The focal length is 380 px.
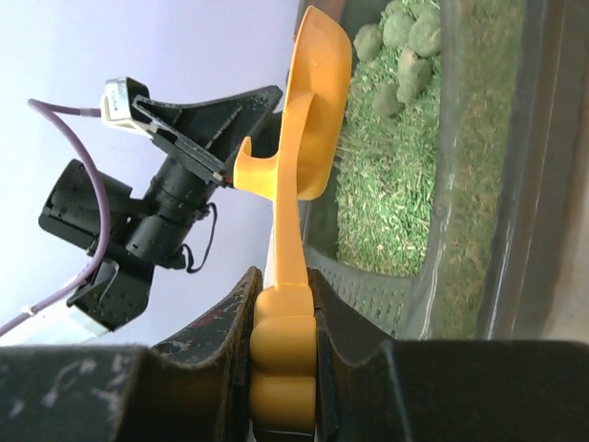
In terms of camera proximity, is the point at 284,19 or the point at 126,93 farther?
the point at 284,19

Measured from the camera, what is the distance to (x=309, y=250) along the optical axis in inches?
14.07

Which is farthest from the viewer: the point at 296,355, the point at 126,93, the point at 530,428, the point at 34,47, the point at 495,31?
the point at 34,47

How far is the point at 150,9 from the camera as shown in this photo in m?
0.74

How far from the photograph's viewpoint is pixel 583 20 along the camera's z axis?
0.610 feet

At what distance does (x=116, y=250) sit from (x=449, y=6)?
0.34m

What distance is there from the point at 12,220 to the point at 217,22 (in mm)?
559

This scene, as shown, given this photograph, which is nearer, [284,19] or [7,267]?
[7,267]

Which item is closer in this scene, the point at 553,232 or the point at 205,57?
the point at 553,232

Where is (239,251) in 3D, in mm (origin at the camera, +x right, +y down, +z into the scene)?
(-121, 67, 825)

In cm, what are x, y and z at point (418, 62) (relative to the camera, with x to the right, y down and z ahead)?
(10.5, -13.4, 31.4)

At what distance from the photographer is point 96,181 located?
32.1 centimetres

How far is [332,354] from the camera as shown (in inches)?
2.94

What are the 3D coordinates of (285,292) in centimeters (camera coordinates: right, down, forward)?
(-0.2, 2.0, 10.4)

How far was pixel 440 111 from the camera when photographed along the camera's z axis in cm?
17.8

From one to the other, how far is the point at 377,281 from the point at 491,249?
0.09 metres

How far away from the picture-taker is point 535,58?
165 mm

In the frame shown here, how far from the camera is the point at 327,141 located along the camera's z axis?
0.18 metres

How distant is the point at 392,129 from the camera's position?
0.33m

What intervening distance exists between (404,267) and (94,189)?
27.1 centimetres

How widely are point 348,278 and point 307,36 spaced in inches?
6.68

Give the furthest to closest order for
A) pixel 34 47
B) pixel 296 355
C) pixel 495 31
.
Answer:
pixel 34 47
pixel 495 31
pixel 296 355

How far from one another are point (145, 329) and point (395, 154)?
671 millimetres
